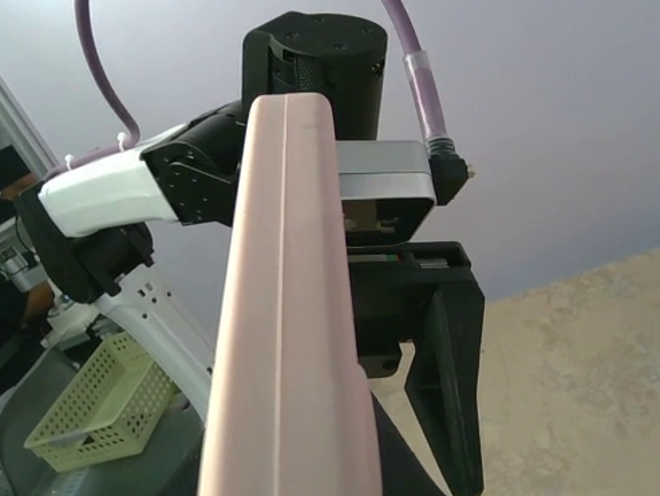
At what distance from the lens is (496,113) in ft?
2.331

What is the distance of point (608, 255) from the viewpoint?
78.7cm

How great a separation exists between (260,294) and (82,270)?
447 millimetres

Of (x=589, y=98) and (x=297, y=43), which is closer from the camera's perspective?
(x=297, y=43)

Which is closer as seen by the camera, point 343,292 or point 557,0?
point 343,292

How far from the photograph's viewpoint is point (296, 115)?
0.418 feet

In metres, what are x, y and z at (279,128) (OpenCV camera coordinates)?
(-0.012, -0.029, 0.124)

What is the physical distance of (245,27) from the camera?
2.232 feet

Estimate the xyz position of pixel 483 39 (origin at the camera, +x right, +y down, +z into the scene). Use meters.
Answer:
(0.196, -0.265, 0.669)

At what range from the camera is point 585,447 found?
528mm

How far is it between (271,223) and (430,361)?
5.66 inches

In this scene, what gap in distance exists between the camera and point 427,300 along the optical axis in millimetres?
231

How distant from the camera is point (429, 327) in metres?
0.227

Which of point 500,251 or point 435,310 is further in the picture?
point 500,251

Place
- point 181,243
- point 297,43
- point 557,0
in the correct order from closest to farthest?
point 297,43, point 557,0, point 181,243

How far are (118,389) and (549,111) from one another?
90.0cm

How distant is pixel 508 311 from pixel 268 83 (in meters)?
0.584

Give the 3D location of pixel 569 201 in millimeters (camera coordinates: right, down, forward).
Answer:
(338, -66, 757)

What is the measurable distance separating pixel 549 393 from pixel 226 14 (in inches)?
23.95

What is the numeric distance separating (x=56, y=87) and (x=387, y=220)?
0.735 m

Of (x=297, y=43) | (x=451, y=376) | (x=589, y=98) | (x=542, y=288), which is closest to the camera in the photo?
(x=451, y=376)

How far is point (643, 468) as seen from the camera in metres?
0.488

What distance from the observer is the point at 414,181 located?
0.174 m
